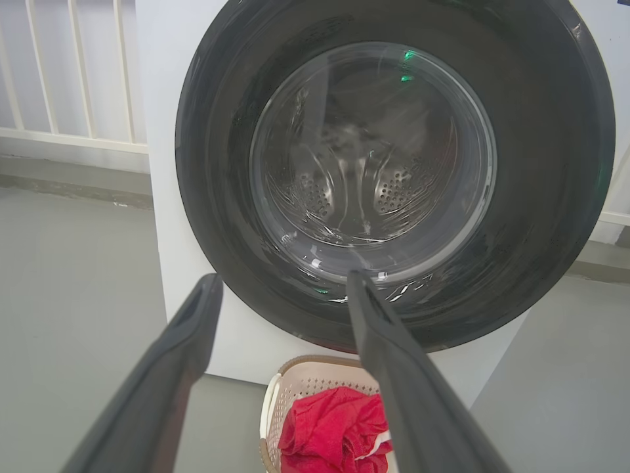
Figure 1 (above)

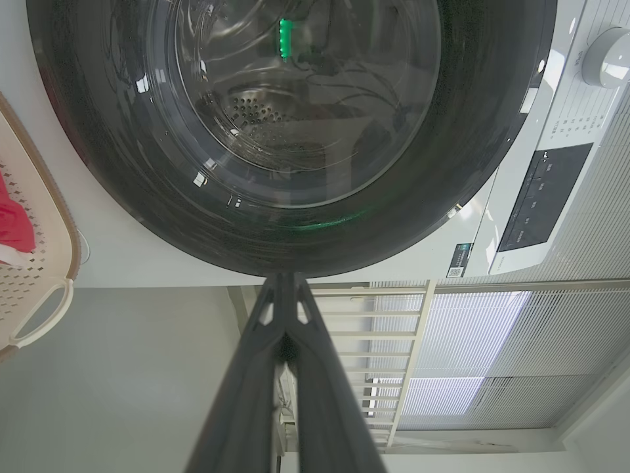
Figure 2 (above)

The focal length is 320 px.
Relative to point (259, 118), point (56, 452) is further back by 12.0 centimeters.
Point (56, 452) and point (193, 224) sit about 56.2 centimeters from each other.
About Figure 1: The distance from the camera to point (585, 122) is 35.1 centimeters.
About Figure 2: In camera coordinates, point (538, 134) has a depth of 37.4 centimeters.
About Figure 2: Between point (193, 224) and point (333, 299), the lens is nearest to point (193, 224).
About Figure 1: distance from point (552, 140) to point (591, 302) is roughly 119.5 centimeters
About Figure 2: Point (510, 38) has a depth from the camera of 29.1 centimeters.
